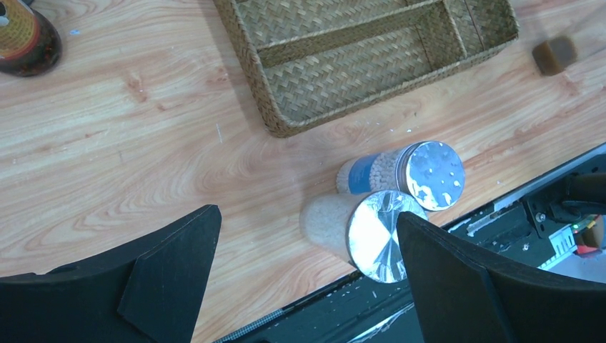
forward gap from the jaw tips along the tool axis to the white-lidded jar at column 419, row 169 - 7.8 cm
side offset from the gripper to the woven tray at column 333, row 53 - 2.7 cm to the right
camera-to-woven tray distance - 39.0 cm
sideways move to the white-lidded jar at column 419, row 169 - 8.6 cm to the right
